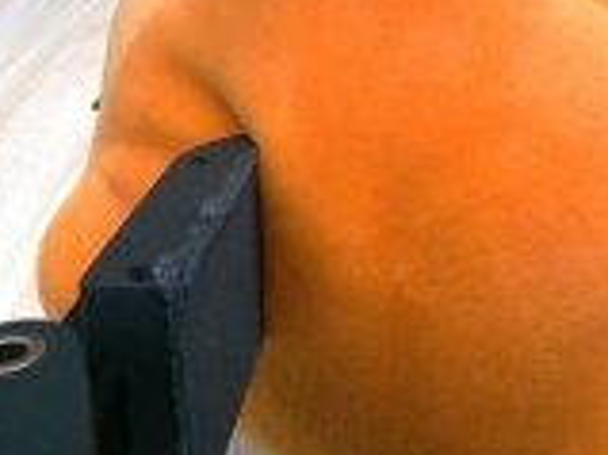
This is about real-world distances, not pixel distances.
The direct distance between point (388, 204) and point (598, 284) works out to 0.021m.
The estimated depth of point (495, 441) from the camera is 0.083m.
The estimated distance from point (495, 441) to point (487, 300) is 0.015m.
The depth of point (399, 1) is 0.086m.
The range from the camera to point (388, 204) is 0.080m.
The distance from the camera to point (128, 418) is 0.068m.
